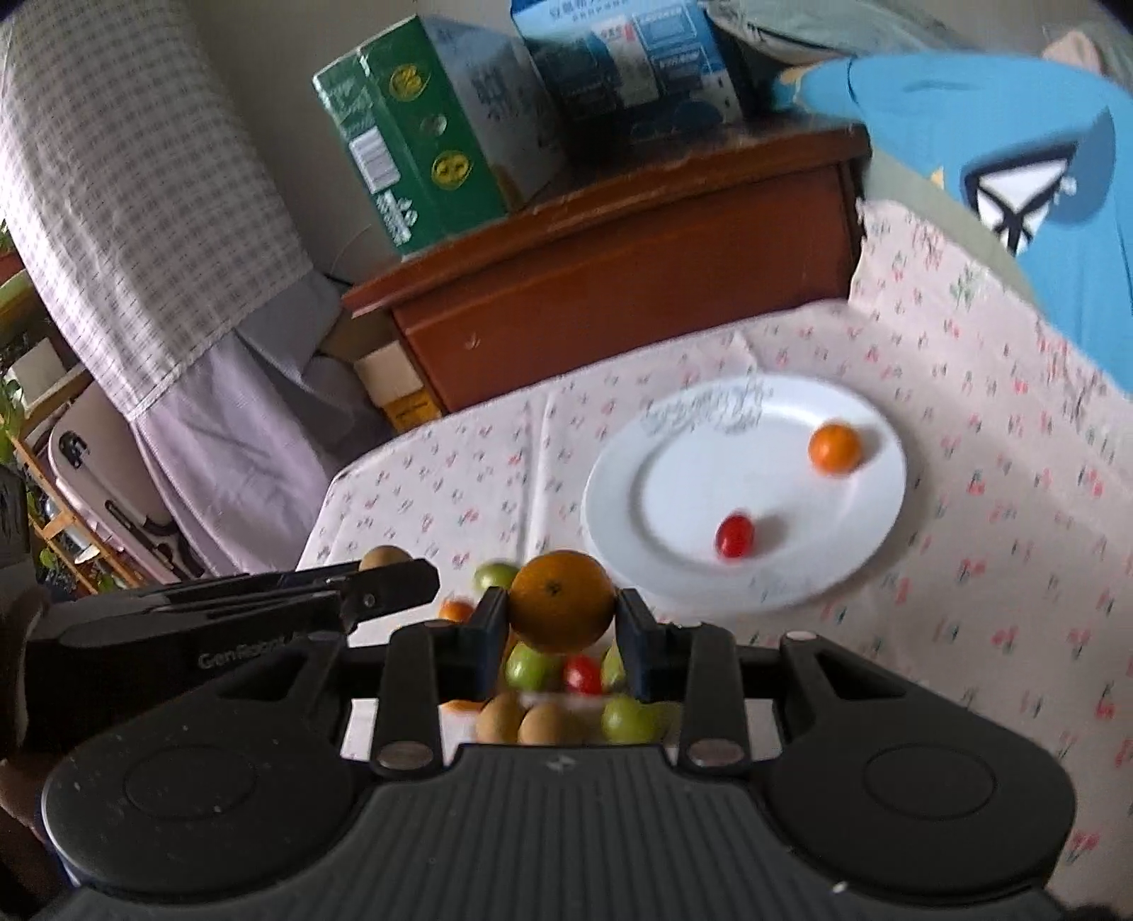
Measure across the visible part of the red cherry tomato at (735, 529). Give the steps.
True size ≈ 2.4 cm
Opposite edges: (735, 513), (735, 559)
Apparent size = 559 - 513 = 46 px
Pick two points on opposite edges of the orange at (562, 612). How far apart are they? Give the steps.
True size ≈ 2.8 cm
Opposite edges: (562, 550), (562, 653)
Apparent size = 653 - 550 = 103 px
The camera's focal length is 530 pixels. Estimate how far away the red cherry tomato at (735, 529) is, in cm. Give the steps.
Depth = focal length * true size / apparent size = 530 * 2.4 / 46 = 27.7 cm
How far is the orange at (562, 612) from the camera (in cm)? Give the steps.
Depth = focal length * true size / apparent size = 530 * 2.8 / 103 = 14.4 cm
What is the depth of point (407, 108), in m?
0.332
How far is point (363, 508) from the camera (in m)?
0.477
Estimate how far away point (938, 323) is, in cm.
29.9
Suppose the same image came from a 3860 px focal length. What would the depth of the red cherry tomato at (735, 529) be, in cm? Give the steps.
Depth = focal length * true size / apparent size = 3860 * 2.4 / 46 = 201.4 cm
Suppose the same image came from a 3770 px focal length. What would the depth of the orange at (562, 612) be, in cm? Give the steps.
Depth = focal length * true size / apparent size = 3770 * 2.8 / 103 = 102.5 cm
